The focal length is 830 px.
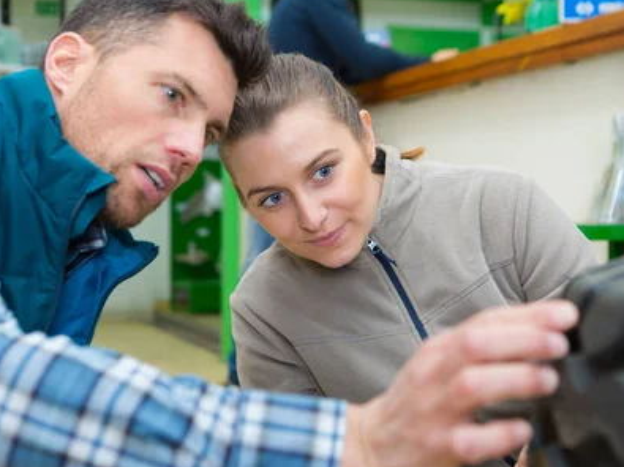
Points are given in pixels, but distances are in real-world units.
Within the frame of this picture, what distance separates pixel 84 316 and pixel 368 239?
0.50 meters

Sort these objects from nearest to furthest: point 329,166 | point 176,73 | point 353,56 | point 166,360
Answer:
point 176,73
point 329,166
point 353,56
point 166,360

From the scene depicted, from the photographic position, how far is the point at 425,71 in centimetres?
290

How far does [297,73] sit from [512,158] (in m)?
1.50

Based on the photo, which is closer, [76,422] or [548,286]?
[76,422]

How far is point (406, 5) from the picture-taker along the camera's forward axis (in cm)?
783

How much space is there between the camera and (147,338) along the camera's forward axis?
560cm

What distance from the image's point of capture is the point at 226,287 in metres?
4.67

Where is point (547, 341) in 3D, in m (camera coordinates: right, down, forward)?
(0.15, 0.07, 0.52)

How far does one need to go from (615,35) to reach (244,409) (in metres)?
1.98

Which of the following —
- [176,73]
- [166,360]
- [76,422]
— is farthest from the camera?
[166,360]

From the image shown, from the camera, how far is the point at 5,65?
4.15m

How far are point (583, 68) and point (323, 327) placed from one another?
4.74 ft

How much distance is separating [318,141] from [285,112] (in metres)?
0.07

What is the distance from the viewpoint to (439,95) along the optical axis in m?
2.95

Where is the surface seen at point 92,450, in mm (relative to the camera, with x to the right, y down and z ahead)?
(-150, 148, 556)

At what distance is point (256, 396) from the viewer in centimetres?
60

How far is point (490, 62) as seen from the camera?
2.62m

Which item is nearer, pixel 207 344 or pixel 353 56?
pixel 353 56

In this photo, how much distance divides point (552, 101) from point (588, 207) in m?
0.34

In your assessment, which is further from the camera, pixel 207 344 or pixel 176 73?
pixel 207 344

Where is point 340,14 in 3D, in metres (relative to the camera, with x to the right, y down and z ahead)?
(0.10, -0.80, 3.02)

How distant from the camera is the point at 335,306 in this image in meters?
1.31
